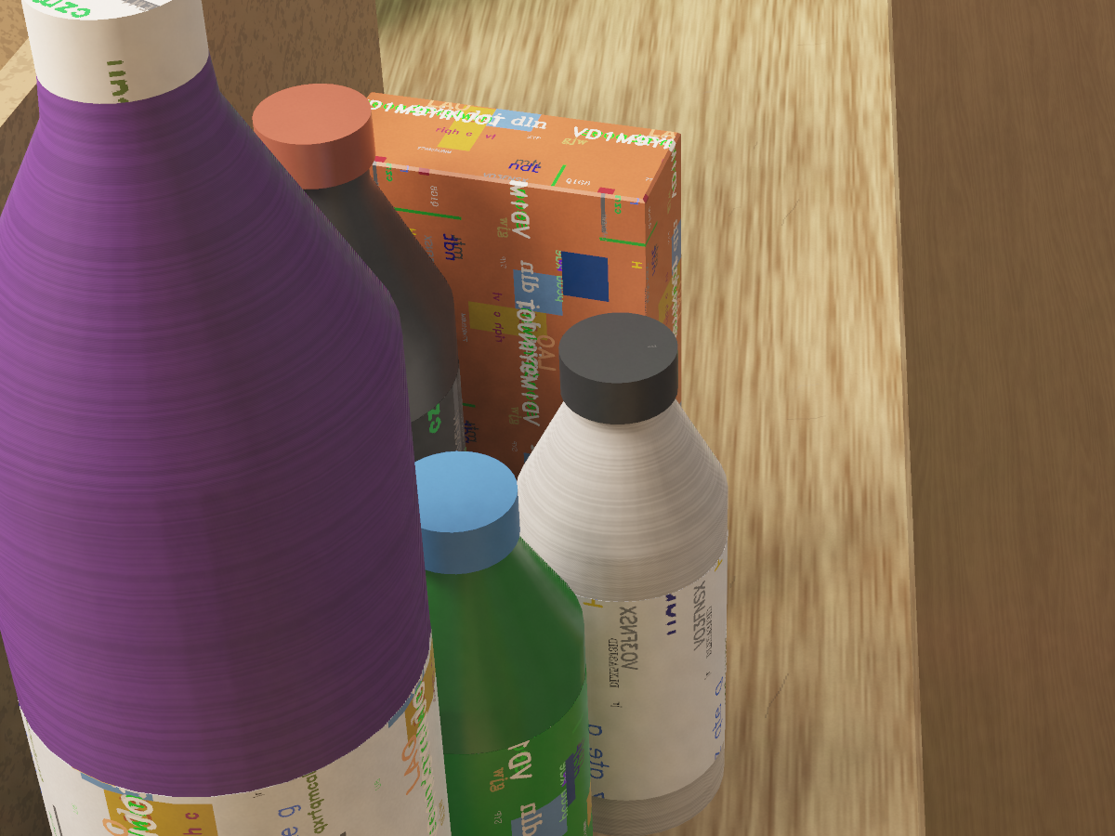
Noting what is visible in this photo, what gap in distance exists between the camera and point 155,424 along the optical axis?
0.398 meters

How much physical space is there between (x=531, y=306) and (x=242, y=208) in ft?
0.777

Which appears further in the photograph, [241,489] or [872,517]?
[872,517]

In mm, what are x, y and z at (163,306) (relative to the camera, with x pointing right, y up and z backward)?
(-68, 19, -395)

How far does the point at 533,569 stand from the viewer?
1.807 ft

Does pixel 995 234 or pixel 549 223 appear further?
pixel 995 234

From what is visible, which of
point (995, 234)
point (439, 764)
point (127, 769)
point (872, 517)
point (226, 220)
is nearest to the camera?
point (226, 220)

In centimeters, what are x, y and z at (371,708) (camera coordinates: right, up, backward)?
(-3.7, -5.8, -45.6)

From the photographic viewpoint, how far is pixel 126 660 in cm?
42.7

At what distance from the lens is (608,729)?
0.616 m

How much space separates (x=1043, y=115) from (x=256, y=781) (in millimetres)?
2022

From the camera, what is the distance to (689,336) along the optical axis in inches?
32.64

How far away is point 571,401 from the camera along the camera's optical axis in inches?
22.45

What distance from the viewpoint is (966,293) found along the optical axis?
2107 millimetres

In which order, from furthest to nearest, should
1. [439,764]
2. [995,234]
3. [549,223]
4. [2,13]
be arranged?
[995,234]
[2,13]
[549,223]
[439,764]

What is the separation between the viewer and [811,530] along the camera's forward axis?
74.2 cm

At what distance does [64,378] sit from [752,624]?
0.350 metres

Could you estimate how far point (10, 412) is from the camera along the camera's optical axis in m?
0.405

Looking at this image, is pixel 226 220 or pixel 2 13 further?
pixel 2 13

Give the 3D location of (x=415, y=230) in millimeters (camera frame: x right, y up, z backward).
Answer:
(-39, 52, -629)

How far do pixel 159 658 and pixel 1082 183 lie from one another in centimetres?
193.6

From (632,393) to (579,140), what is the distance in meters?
0.095

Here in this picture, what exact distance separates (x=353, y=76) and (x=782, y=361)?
18.3cm
